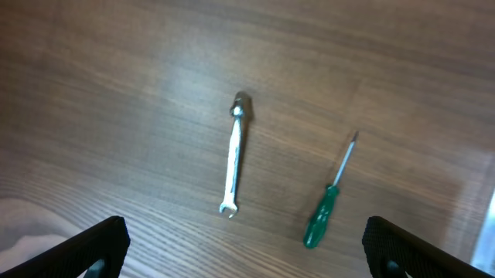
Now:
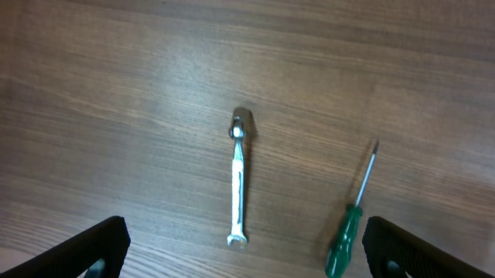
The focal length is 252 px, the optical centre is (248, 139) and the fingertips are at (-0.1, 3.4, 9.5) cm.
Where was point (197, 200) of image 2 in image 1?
[197, 170]
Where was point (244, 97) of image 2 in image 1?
[245, 84]
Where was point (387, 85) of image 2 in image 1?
[369, 85]
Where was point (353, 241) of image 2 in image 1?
[330, 215]
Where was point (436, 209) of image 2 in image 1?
[402, 195]
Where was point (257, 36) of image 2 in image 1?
[262, 34]
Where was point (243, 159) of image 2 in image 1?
[240, 137]
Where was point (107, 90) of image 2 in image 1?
[128, 69]
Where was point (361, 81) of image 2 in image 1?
[347, 79]
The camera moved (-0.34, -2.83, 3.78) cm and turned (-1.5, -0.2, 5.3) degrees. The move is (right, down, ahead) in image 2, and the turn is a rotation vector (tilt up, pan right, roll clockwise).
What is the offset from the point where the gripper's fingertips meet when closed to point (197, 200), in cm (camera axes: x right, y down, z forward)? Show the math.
In image 1: (197, 170)
Lens distortion: small
Corrected for the turn = (197, 170) rotated by (1.5, 0.2, -5.3) degrees = (201, 168)
Disparity in y = 168 - 200 = -32 px
Pixels from centre = 168 - 139 = 29 px
Depth = (focal length · move down - pixels from centre · move ahead) / disparity = (252 · (-2.83) - 29 · 3.78) / (-32) = (-713.16 - 109.62) / (-32) = -822.78 / (-32) = 25.7 cm
Right of the camera = (x - centre x) · depth / focal length = (197 - 248) · 25.7 / 252 = -5.2 cm
Down from the camera = (y - centre y) · depth / focal length = (200 - 139) · 25.7 / 252 = 6.2 cm
From the fingertips = (right, down, depth) - fingertips = (-5.2, 6.2, 25.7) - (-0.1, 3.4, 9.5) = (-5.1, 2.8, 16.2) cm
Between the fingers? no
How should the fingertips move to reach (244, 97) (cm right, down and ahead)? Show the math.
In image 1: (245, 84)
Lens distortion: small
Corrected for the turn = (245, 84) rotated by (1.5, 0.2, -5.3) degrees = (240, 78)
Disparity in y = 78 - 97 = -19 px
Pixels from centre = 78 - 139 = -61 px
Depth = (focal length · move down - pixels from centre · move ahead) / disparity = (252 · (-2.83) - (-61) · 3.78) / (-19) = (-713.16 - (-230.58)) / (-19) = -482.58 / (-19) = 25.4 cm
Right of the camera = (x - centre x) · depth / focal length = (244 - 248) · 25.4 / 252 = -0.4 cm
Down from the camera = (y - centre y) · depth / focal length = (97 - 139) · 25.4 / 252 = -4.2 cm
From the fingertips = (right, down, depth) - fingertips = (-0.4, -4.2, 25.4) - (-0.1, 3.4, 9.5) = (-0.3, -7.6, 15.9) cm
Between the fingers? no
